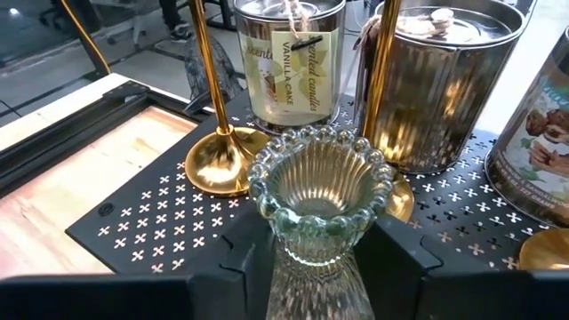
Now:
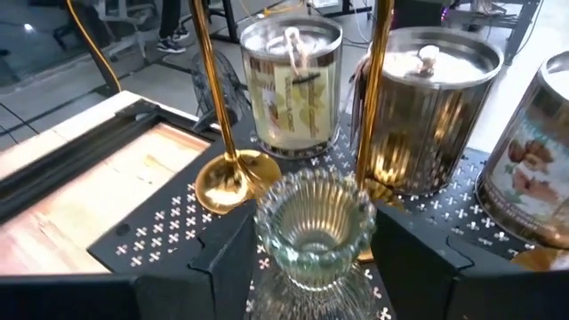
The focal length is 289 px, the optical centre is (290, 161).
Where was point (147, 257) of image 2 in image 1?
[132, 239]
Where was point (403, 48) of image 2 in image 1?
[412, 13]
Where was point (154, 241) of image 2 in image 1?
[140, 222]
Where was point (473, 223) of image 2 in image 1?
[483, 203]
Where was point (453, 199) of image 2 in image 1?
[462, 178]
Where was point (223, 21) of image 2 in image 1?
[217, 9]
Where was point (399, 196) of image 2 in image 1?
[404, 175]
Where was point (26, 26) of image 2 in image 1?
[12, 10]
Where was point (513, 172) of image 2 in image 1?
[531, 145]
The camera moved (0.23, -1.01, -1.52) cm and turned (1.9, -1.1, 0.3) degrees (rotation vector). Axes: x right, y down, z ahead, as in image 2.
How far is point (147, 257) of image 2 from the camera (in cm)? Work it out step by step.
Same point in image 1: (132, 239)
Lens distortion: small
Without the rotation = (132, 239) rotated by (-1.9, 1.1, -0.3) degrees = (138, 249)
Parallax in x = 138 - 147 = -9 px, too small to triangulate
Estimated depth ≈ 18.5 cm
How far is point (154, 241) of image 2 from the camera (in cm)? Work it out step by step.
Same point in image 1: (140, 222)
Lens distortion: small
Without the rotation = (140, 222) rotated by (-1.9, 1.1, -0.3) degrees = (146, 232)
Parallax in y = 232 - 241 = -9 px, too small to triangulate
Estimated depth ≈ 19.3 cm
